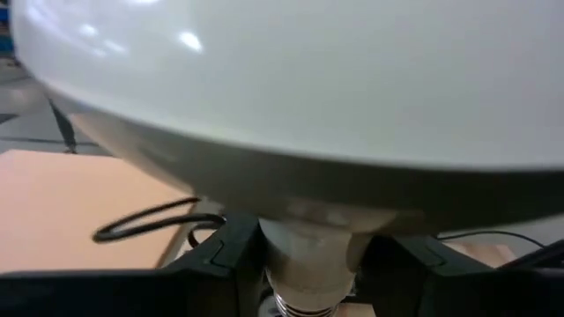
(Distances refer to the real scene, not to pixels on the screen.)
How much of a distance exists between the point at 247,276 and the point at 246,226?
0.016 meters

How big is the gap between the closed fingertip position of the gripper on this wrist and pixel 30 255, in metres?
0.690

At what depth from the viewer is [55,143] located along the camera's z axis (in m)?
2.265

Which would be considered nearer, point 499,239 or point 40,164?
point 499,239

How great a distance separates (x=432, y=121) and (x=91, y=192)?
871 mm

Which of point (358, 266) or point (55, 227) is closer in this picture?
point (358, 266)

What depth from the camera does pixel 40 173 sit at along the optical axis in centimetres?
80.1

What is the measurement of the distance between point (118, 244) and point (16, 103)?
3313mm

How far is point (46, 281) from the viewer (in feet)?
0.113

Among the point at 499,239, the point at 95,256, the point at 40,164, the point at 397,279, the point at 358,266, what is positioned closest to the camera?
the point at 397,279

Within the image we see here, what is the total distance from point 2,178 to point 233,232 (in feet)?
3.374

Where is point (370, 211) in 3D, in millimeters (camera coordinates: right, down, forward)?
(16, 9, 53)

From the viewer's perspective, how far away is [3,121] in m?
2.607

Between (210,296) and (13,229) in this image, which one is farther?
(13,229)

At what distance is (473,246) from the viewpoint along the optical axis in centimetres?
64.9

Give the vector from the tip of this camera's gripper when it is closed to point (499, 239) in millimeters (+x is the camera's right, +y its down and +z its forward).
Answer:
(503, 169, 565)

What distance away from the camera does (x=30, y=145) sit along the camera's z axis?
222.0cm

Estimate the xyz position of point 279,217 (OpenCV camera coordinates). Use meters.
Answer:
(-0.001, 0.012, 0.061)

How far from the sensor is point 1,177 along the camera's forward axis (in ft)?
2.529

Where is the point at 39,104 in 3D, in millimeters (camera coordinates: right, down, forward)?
(-2482, -575, 2856)

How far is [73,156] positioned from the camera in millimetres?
887

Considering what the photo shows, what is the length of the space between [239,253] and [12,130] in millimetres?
3328

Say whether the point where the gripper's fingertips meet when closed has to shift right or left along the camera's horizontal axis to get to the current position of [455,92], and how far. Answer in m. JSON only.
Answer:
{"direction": "right", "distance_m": 0.018}

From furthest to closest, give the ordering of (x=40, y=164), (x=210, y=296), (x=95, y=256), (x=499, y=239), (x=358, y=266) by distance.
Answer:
(x=40, y=164)
(x=499, y=239)
(x=95, y=256)
(x=358, y=266)
(x=210, y=296)

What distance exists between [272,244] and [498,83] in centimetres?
6.5

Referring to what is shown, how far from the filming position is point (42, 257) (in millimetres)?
547

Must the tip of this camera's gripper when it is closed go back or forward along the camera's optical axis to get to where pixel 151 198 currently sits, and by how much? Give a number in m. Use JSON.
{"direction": "forward", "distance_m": 0.615}
